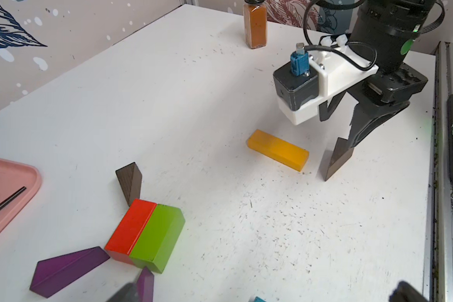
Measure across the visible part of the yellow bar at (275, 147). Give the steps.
Real span ≈ 9.1 cm
Endpoints: (251, 136), (305, 162)
Span in pixels = √((305 - 251)² + (162 - 136)²) = 60 px
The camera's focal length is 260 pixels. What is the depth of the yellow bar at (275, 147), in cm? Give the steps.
Distance = focal length · real span / span in pixels = 260 · 9.1 / 60 = 39.4 cm
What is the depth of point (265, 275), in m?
0.280
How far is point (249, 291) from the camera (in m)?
0.271
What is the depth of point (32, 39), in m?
0.515
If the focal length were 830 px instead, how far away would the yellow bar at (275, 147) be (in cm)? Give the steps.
Distance = focal length · real span / span in pixels = 830 · 9.1 / 60 = 125.9 cm
